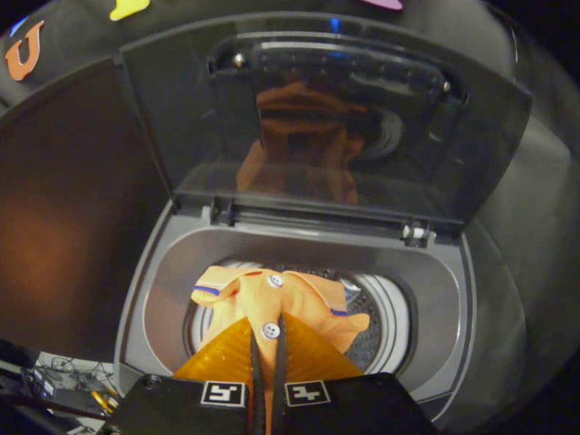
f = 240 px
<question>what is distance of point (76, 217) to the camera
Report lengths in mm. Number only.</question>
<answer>169</answer>
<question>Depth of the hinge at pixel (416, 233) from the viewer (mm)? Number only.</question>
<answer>210</answer>
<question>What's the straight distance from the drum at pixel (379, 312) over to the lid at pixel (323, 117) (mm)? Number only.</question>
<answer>230</answer>
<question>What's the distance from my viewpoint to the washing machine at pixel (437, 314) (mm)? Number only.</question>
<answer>187</answer>
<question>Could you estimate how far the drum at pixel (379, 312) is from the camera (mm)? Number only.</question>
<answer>231</answer>
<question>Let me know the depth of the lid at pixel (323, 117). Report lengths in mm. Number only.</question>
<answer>166</answer>
